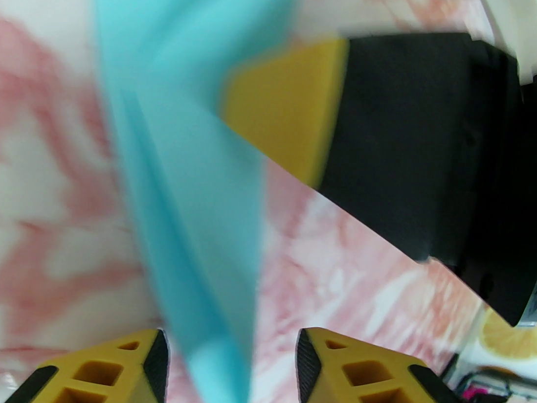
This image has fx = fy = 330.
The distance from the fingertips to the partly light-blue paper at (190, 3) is 0.101 m.
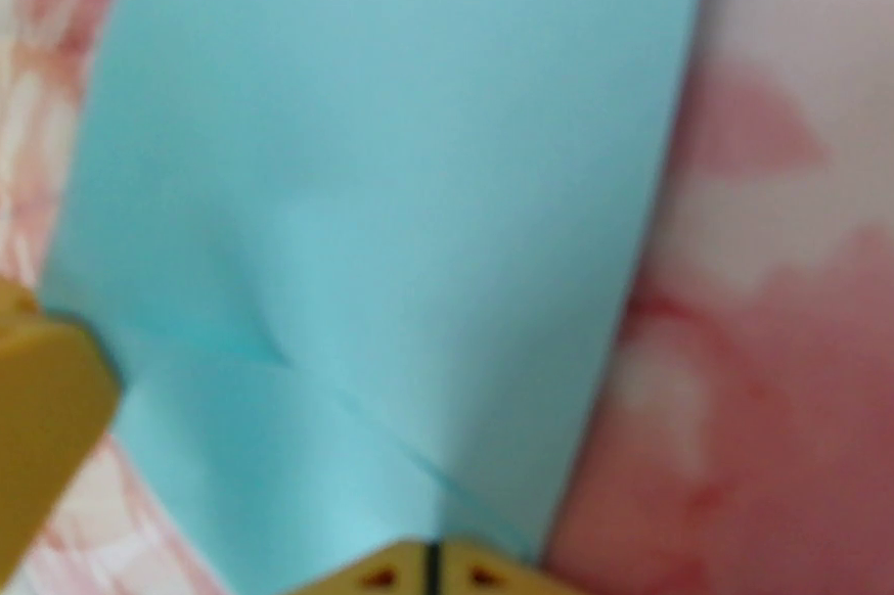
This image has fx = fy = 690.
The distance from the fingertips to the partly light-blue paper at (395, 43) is 0.075 m.
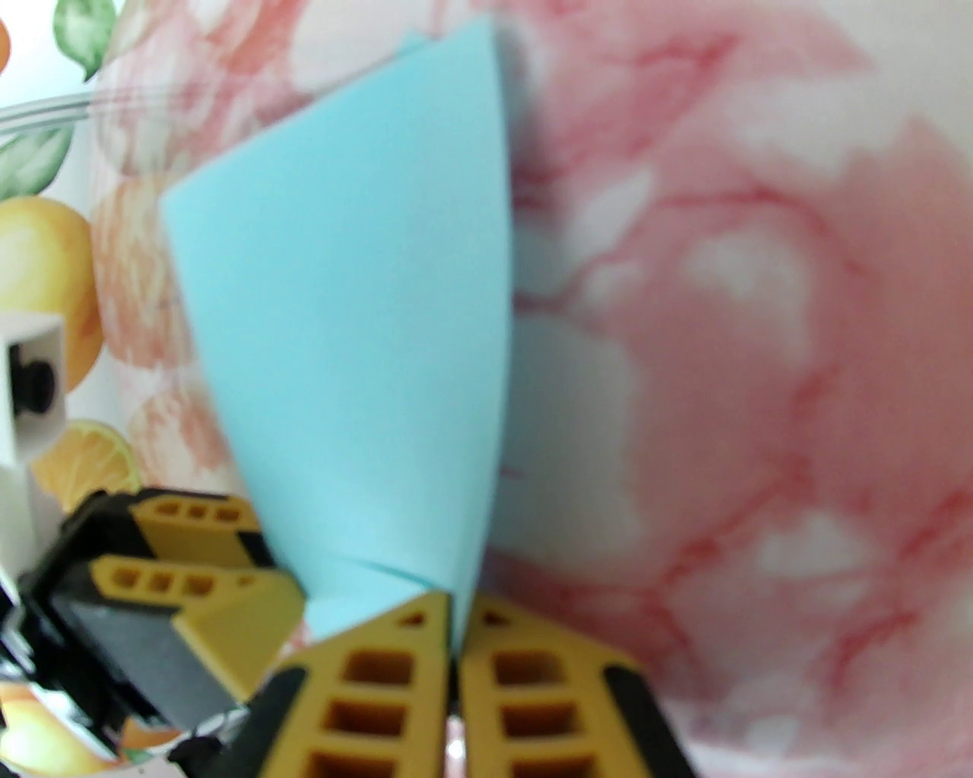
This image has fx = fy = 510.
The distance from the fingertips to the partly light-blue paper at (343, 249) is 0.075 m.
